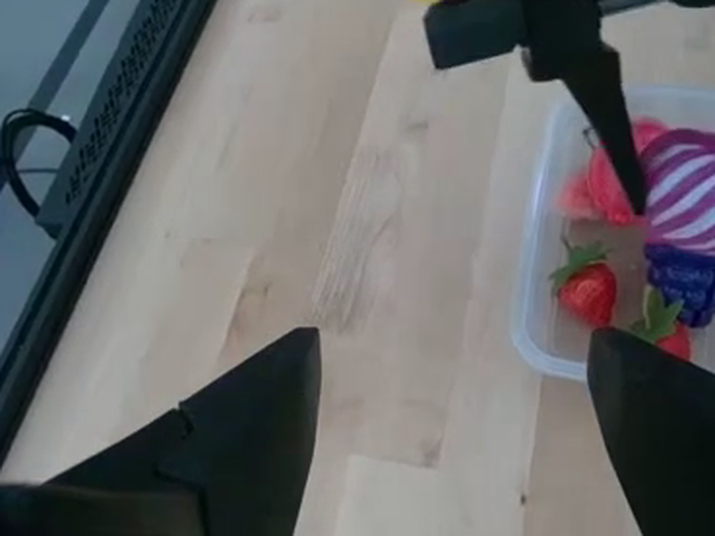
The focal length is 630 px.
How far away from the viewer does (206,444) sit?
0.07m

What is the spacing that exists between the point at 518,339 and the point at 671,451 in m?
0.22

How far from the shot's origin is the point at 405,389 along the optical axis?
1.149 ft

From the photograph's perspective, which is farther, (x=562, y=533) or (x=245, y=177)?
(x=245, y=177)

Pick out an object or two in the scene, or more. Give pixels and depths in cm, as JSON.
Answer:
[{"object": "strawberry", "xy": [588, 291], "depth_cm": 31.9}, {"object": "worktop", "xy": [359, 246], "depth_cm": 39.6}]

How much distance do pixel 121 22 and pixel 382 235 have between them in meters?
1.85

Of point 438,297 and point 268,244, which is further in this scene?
point 268,244

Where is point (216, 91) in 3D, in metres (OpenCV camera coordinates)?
(-0.107, -0.134, 0.482)

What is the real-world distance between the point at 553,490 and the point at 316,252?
19.6 centimetres

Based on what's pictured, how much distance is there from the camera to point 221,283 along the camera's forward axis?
40.8 cm

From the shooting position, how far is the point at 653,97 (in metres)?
0.34

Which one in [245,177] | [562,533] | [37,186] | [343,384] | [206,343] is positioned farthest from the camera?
[37,186]

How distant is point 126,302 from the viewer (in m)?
0.42

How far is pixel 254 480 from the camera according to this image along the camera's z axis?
2.92 inches

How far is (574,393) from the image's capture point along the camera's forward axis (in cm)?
32.7

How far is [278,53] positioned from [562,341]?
1.015 ft

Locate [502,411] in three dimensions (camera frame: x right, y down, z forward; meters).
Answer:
(0.078, 0.077, 0.332)

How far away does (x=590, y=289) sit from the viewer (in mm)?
319
